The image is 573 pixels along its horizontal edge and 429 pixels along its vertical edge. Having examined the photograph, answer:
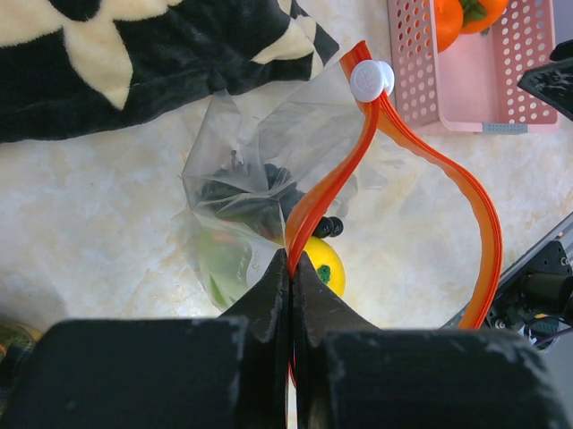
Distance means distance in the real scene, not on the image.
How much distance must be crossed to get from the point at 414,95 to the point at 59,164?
0.390 meters

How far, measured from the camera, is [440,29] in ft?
1.373

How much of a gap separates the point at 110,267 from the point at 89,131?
0.431 ft

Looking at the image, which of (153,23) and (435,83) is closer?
(153,23)

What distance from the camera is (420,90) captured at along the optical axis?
1.347ft

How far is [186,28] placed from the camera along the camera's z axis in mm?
248

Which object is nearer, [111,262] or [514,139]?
[111,262]

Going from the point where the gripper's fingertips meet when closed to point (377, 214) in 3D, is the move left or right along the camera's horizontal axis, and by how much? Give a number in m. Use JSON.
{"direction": "right", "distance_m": 0.109}

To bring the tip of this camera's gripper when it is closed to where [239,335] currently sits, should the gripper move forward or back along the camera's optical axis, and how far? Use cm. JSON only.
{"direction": "back", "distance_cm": 11.3}

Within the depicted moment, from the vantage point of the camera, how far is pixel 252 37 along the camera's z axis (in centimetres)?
29.0

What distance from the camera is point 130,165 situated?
0.343 meters

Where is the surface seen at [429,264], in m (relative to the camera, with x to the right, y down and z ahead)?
(0.190, 0.067, 0.479)

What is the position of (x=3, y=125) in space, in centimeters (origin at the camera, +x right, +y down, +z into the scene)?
(-20.5, -6.4, 24.7)

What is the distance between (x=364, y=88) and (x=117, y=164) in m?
0.284

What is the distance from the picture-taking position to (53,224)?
0.318 m

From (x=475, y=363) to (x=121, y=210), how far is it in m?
0.359

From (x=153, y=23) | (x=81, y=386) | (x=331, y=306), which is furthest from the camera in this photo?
(x=153, y=23)

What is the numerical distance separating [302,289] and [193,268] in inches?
11.25

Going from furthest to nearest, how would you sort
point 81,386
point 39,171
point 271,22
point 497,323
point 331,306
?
point 497,323 > point 39,171 > point 271,22 > point 331,306 > point 81,386

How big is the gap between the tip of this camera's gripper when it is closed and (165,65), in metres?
0.209

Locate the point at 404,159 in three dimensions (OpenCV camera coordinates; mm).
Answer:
(151, -74, 466)

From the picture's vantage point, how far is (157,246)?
35.2 cm

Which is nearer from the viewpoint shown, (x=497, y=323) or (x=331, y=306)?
(x=331, y=306)

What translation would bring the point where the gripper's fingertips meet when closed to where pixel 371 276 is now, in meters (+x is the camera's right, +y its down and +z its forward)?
(0.101, 0.059, 0.295)

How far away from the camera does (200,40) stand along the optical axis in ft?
0.857

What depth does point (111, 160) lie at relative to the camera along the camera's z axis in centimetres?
33.7

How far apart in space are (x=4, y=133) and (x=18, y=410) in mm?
302
